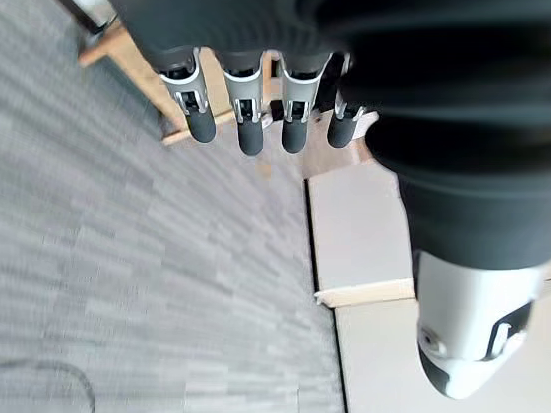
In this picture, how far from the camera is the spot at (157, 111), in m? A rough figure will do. 1.02 meters
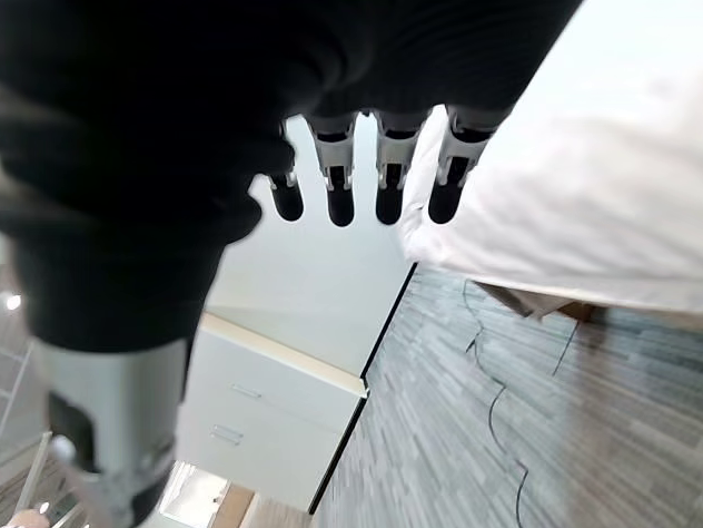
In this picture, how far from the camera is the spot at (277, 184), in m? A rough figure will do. 0.19 meters
